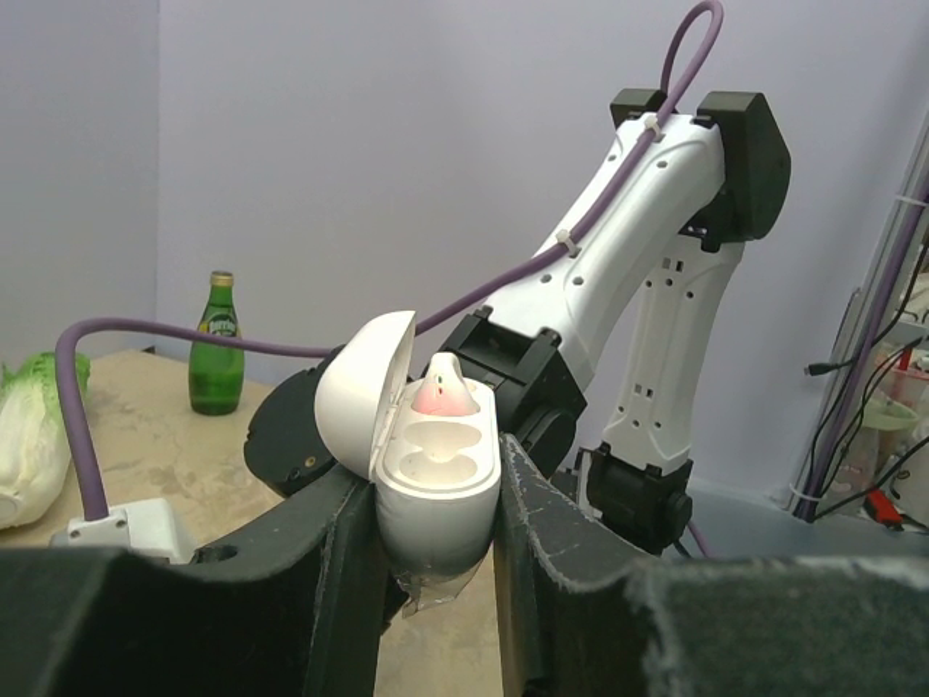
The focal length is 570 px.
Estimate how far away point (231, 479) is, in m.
0.610
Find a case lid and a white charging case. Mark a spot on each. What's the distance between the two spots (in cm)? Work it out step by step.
Case lid: pixel (363, 384), depth ≈ 10.4 cm
White charging case: pixel (433, 465), depth ≈ 10.6 cm
Difference across the image ≈ 2.0 cm
Depth difference = 10.6 - 10.4 = 0.2 cm
Straight-line distance = √(difference across the image² + depth difference²) = √(2.0² + 0.2²) = 2.0 cm
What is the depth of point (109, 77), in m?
0.764
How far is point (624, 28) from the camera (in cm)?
68.8
